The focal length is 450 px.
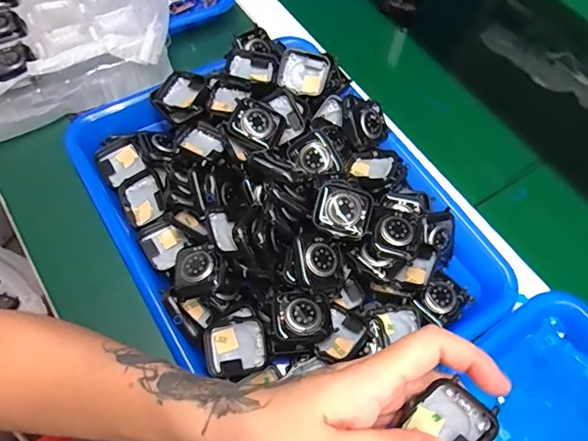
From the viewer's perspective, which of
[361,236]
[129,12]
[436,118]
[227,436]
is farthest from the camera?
[436,118]

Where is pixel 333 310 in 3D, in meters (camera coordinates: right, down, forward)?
(0.030, 0.067, 0.330)

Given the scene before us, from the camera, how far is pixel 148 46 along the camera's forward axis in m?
0.420

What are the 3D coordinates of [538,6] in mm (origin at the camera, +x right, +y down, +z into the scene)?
(350, -303, 655)

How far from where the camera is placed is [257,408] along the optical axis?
21.3 centimetres

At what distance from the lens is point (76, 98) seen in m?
0.432

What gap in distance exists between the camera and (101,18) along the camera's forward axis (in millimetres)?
449

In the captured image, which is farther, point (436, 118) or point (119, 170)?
point (436, 118)

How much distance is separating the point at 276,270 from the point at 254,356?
65 mm

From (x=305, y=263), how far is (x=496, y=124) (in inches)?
34.64

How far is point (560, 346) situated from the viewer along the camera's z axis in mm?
337

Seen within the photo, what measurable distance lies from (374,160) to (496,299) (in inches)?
5.77

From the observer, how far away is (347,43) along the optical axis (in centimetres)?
86.9

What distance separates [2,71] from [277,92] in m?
0.243

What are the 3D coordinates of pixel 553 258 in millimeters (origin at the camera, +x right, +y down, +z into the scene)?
(616, 92, 1051)

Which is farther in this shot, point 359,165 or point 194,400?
point 359,165

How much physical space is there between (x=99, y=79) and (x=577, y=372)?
0.471 metres

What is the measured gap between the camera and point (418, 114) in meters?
1.001

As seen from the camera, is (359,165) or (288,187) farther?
(359,165)

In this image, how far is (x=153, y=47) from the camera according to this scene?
0.420 meters

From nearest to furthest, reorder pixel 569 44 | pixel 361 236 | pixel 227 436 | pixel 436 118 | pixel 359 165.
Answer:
pixel 227 436 < pixel 361 236 < pixel 359 165 < pixel 569 44 < pixel 436 118

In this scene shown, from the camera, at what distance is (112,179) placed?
393 mm

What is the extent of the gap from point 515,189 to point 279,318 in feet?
3.078
